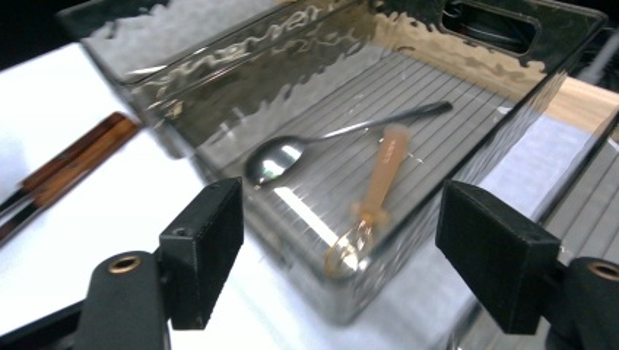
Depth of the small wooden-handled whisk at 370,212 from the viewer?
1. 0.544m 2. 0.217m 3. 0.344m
2
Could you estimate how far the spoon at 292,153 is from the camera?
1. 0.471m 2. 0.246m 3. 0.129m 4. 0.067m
2
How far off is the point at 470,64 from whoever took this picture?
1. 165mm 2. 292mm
2
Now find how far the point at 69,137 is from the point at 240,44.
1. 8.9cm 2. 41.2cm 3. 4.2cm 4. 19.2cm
4
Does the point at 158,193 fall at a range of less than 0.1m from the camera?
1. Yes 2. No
2
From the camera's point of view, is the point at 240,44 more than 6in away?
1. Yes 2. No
1
